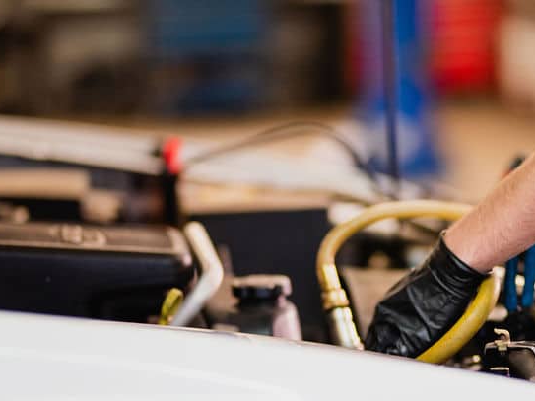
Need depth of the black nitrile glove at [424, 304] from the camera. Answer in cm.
200.8 cm, roughly.

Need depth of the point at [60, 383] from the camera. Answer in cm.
158.9 cm, roughly.

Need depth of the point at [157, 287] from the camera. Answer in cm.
219.1 cm, roughly.

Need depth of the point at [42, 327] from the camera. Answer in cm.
163.5 cm, roughly.

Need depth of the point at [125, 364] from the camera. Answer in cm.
160.2 cm, roughly.

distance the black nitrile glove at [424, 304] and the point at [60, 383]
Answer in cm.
roughly 54.7 cm

